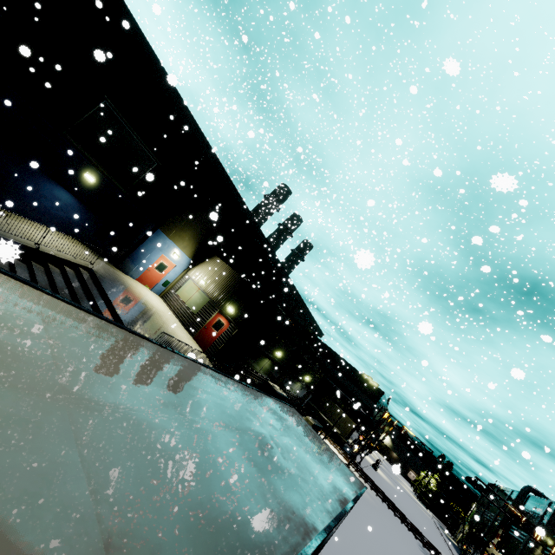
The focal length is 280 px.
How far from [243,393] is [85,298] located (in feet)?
31.2

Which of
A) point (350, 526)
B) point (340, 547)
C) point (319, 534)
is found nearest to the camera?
point (319, 534)

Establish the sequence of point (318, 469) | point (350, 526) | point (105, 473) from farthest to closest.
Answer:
1. point (350, 526)
2. point (318, 469)
3. point (105, 473)

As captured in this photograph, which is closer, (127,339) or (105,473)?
(105,473)

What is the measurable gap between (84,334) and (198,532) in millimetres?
1768

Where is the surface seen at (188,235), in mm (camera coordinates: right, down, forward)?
(-6266, -2965, 19562)

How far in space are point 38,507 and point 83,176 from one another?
17015 mm

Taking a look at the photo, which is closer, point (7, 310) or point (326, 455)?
point (7, 310)

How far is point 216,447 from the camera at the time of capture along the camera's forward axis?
259cm

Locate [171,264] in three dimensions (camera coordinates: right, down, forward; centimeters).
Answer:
(-761, -96, 1989)

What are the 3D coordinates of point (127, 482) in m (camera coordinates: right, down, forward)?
(-0.81, 1.11, 1.50)

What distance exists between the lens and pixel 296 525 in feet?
8.41

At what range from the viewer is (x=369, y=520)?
71.9ft

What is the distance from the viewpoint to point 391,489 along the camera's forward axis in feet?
168

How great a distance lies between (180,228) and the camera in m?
18.9

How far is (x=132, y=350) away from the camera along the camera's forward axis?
2.90 m

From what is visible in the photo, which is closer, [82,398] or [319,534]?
[82,398]

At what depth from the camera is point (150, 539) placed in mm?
1331

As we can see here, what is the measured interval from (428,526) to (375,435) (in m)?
32.6

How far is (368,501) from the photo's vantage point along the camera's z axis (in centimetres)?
2745

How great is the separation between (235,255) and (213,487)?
21903 mm

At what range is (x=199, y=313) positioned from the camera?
18.4 meters

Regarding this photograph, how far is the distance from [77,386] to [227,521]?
1.35 metres
